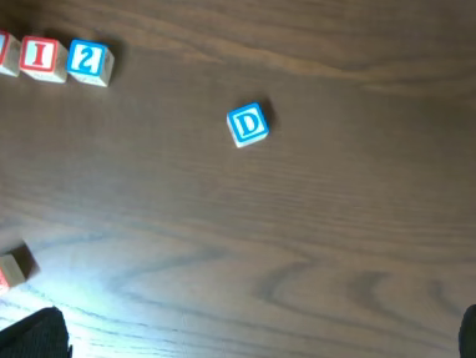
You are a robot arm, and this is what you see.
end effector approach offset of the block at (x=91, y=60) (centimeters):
29.4
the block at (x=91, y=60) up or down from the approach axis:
up
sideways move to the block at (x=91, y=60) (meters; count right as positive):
-0.148
